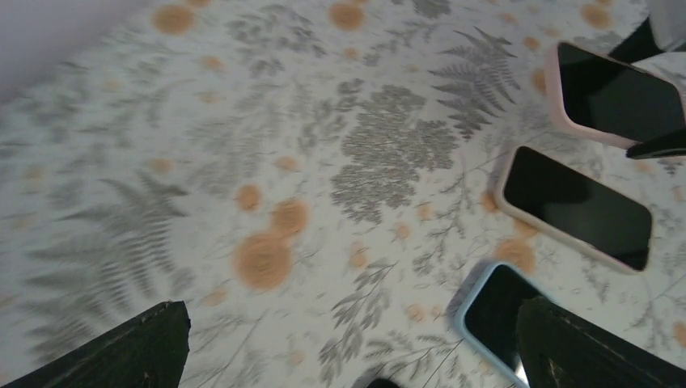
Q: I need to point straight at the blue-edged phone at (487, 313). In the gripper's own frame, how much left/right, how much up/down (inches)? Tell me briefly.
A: You'd move 4.4 in right and 5.3 in down.
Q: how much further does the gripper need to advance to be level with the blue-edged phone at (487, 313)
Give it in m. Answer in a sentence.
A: Counting only the direction the gripper points, the blue-edged phone at (487, 313) is ahead of the jaw tips by 0.143 m.
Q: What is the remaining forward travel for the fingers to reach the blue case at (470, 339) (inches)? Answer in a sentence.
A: To be level with the blue case at (470, 339), the gripper must still advance 5.0 in.
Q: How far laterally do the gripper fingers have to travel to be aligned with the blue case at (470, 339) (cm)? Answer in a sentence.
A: The TCP must translate sideways to align with the blue case at (470, 339), by 9.5 cm right.
